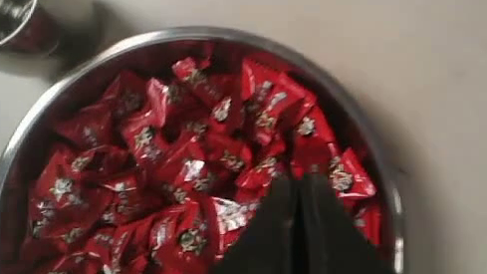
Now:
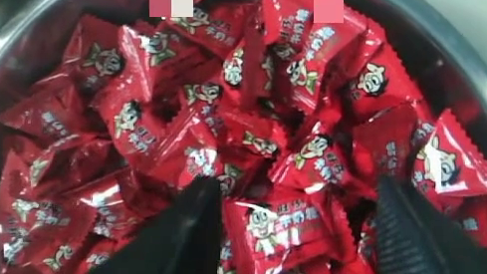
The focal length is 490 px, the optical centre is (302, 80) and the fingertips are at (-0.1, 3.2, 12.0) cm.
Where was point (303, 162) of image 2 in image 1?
[261, 170]
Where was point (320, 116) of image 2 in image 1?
[272, 146]
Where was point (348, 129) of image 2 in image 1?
[289, 155]
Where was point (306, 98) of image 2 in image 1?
[264, 135]
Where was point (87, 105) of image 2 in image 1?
[114, 127]
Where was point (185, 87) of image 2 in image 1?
[185, 122]
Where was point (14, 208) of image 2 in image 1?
[51, 192]
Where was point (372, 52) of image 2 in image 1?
[308, 110]
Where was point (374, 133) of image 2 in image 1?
[305, 158]
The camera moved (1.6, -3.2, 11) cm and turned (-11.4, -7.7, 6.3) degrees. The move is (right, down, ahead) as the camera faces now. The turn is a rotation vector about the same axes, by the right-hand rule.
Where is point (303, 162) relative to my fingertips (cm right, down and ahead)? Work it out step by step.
Same point in image 1: (261, 170)
Lens distortion: small
Without the rotation = (261, 170) rotated by (11.4, 7.7, -6.3) degrees = (332, 72)
Shift in y = 72 - 162 = -90 px
Pixels from centre = 72 - 80 = -8 px
Depth = (focal length * move down - pixels from centre * move ahead) / shift = (490 * (-3.2) - (-8) * 11) / (-90) = (-1568 - (-88)) / (-90) = -1480 / (-90) = 16.4 cm
Right of the camera = (x - centre x) * depth / focal length = (303 - 302) * 16.4 / 490 = 0.0 cm
Down from the camera = (y - centre y) * depth / focal length = (162 - 80) * 16.4 / 490 = 2.7 cm
From the fingertips = (right, down, depth) - fingertips = (0.0, 2.7, 16.4) - (-0.1, 3.2, 12.0) = (0.1, -0.5, 4.4) cm
Would the fingertips close on that exact spot? no
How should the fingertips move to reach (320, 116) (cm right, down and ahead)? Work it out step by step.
Same point in image 1: (272, 146)
Lens distortion: small
Without the rotation = (272, 146) rotated by (11.4, 7.7, -6.3) degrees = (340, 47)
Shift in y = 47 - 116 = -69 px
Pixels from centre = 47 - 80 = -33 px
Depth = (focal length * move down - pixels from centre * move ahead) / shift = (490 * (-3.2) - (-33) * 11) / (-69) = (-1568 - (-363)) / (-69) = -1205 / (-69) = 17.5 cm
Right of the camera = (x - centre x) * depth / focal length = (320 - 302) * 17.5 / 490 = 0.6 cm
Down from the camera = (y - centre y) * depth / focal length = (116 - 80) * 17.5 / 490 = 1.3 cm
From the fingertips = (right, down, depth) - fingertips = (0.6, 1.3, 17.5) - (-0.1, 3.2, 12.0) = (0.7, -1.9, 5.5) cm
Would the fingertips close on that exact spot? no
